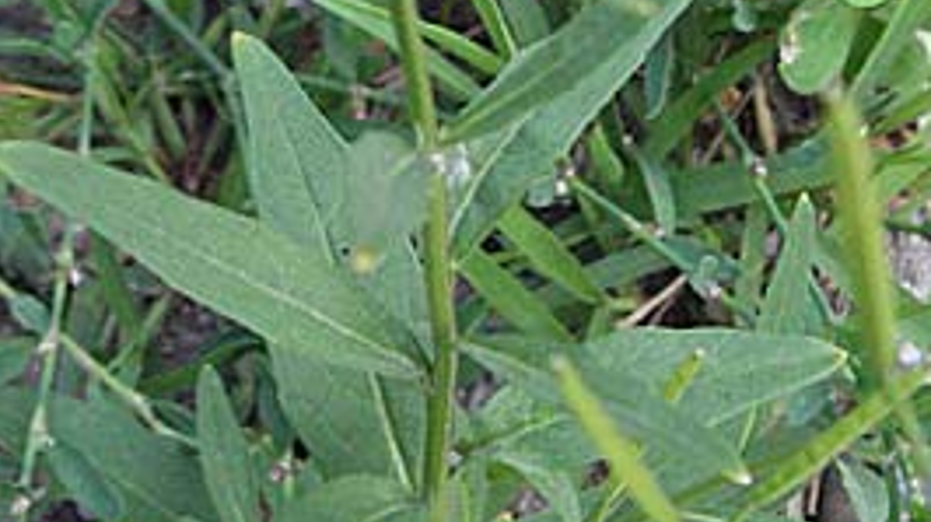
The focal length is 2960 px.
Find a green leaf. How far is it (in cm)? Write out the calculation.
Location: (323, 225)
Endpoints: (260, 43), (383, 474)
Apparent size = √((383 − 260)² + (474 − 43)²) = 448 px
Physical size ≈ 4.8 cm
Distance from the camera = focal length × physical size / apparent size = 2960 × 4.8 / 448 = 31.7 cm
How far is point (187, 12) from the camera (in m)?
0.403
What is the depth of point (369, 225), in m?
0.246
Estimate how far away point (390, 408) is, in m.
0.316
